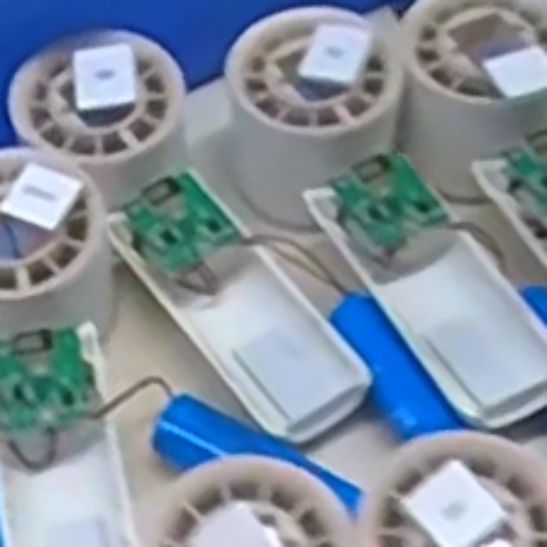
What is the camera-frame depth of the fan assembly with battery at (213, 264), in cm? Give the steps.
Opposite edges: (51, 47), (352, 415)
Real size parallel to the image plane: about 15.8 cm
Size in pixels = sqrt((352 - 51)^2 + (415 - 47)^2) = 475 px
Focal length: about 1420 px
Distance = focal length * real size / size in pixels = 1420 * 15.8 / 475 = 47.2 cm
